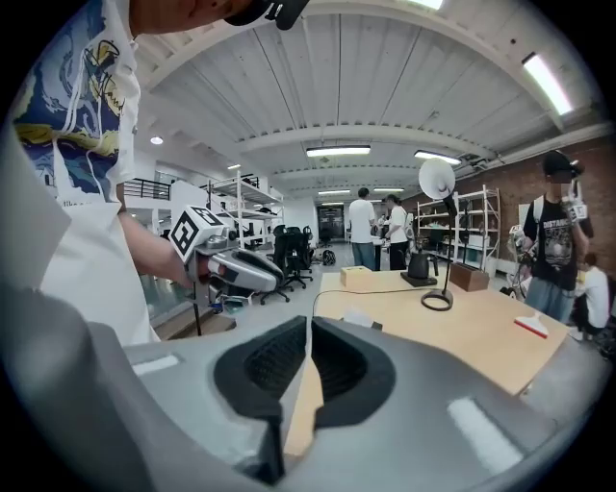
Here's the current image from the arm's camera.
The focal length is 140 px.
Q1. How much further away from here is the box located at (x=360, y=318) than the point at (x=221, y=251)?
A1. 0.13 m.

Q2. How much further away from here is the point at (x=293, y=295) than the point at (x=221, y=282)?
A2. 2.09 m.

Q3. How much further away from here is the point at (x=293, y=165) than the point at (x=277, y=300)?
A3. 1.58 m.

